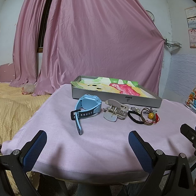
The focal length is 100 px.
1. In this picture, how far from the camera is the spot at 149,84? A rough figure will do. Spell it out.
One thousand two hundred one millimetres
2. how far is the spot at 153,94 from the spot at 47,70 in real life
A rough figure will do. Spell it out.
One thousand seventy-nine millimetres
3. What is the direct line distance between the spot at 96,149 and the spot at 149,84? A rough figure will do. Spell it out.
One thousand two hundred ninety-eight millimetres
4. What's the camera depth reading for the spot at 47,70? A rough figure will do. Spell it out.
One thousand eleven millimetres
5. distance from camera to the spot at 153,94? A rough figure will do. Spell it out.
Four hundred twelve millimetres
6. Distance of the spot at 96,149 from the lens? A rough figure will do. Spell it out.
One hundred forty-one millimetres
